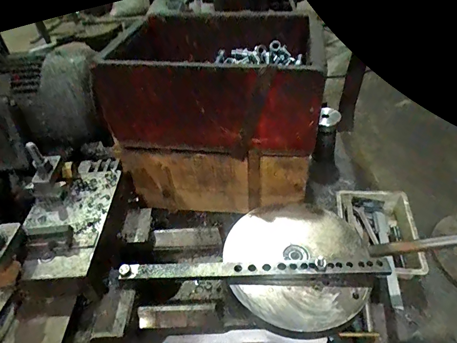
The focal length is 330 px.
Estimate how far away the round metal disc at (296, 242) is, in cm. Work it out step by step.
Endpoints: (222, 254), (366, 254)
Actual size ≈ 19.0 cm
Apparent size = 366 − 222 = 144 px
Depth = focal length × actual size ÷ apparent size = 330 × 19.0 ÷ 144 = 43.5 cm
